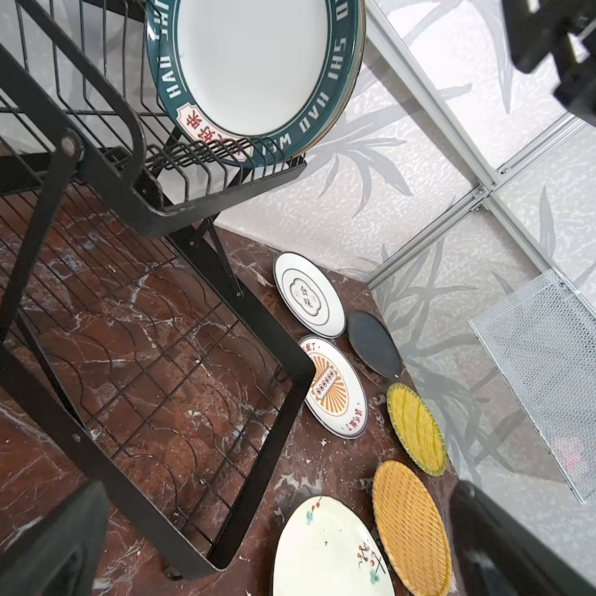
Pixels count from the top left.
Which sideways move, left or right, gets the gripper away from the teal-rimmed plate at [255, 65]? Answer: Right.
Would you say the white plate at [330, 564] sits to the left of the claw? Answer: No.
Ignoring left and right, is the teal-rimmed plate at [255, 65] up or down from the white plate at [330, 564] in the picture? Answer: Up.
